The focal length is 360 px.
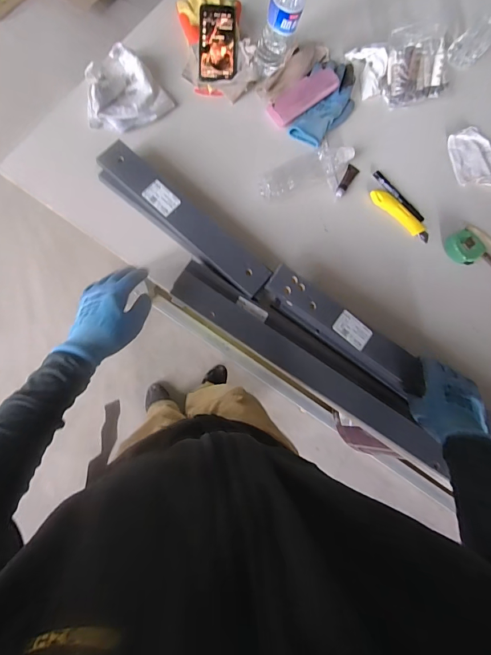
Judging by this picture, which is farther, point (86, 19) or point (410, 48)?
point (86, 19)

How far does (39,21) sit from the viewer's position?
1.379 metres

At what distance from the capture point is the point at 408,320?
70.2cm

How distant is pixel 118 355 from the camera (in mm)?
1317

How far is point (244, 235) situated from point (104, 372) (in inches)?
35.38

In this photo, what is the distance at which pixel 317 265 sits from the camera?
0.727 meters

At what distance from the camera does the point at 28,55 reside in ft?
4.563

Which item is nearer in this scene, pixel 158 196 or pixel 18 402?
pixel 18 402

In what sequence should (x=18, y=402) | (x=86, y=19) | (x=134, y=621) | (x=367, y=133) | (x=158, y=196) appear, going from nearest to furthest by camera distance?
(x=134, y=621), (x=18, y=402), (x=158, y=196), (x=367, y=133), (x=86, y=19)

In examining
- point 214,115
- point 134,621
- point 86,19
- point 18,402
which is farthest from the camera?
point 86,19

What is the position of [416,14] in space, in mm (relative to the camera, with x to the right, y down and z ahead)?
(420, -770, 834)

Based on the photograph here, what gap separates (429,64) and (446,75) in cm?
6.6

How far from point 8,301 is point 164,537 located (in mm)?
1412

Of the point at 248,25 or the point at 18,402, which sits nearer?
the point at 18,402

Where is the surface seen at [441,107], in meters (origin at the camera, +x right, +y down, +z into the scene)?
(0.441, -0.499, 0.798)

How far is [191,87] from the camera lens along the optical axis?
0.691m

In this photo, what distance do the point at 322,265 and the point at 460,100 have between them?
63.4 cm

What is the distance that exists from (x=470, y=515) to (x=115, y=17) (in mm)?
2064

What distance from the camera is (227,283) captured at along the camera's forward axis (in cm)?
64.7

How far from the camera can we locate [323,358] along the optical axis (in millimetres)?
722

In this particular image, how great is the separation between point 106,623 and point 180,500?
9.0 centimetres

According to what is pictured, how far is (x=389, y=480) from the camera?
158.7cm

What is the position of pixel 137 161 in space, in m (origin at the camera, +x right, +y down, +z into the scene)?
(-0.197, -0.304, 0.612)
